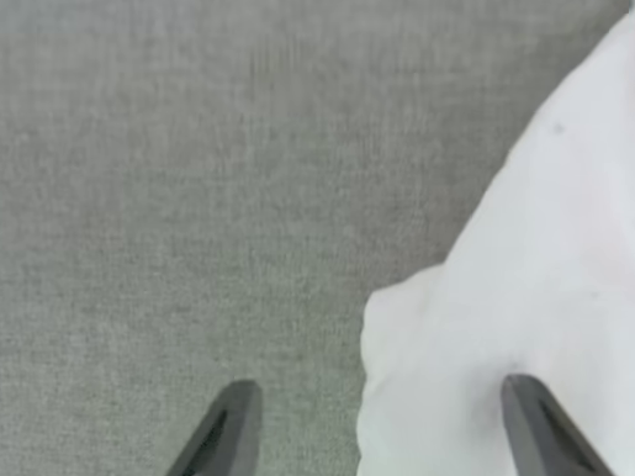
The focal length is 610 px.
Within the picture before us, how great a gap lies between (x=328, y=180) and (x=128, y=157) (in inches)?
2.22

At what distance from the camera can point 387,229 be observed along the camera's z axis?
16.4 centimetres

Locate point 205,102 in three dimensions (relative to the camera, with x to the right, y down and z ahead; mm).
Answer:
(-30, -36, 175)

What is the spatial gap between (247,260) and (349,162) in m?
0.040

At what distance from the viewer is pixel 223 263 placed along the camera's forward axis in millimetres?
176

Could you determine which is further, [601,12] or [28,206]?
[28,206]

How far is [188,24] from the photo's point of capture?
0.175 metres

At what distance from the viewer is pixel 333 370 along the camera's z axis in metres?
0.166

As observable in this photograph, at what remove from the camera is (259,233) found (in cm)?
17.4

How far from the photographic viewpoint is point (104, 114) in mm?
180

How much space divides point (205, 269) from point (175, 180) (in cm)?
2.6

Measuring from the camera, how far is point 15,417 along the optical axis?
18.7cm

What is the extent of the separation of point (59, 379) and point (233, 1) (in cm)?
11.8

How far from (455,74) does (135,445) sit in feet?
0.456

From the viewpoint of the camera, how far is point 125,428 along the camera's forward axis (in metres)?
0.181

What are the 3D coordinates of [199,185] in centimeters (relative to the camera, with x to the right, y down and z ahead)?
(-3.3, -1.4, 17.6)

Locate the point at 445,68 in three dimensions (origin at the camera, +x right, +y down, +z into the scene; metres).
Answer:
(0.034, -0.044, 0.162)

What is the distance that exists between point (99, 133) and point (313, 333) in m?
0.082

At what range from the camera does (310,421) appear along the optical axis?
16.8cm
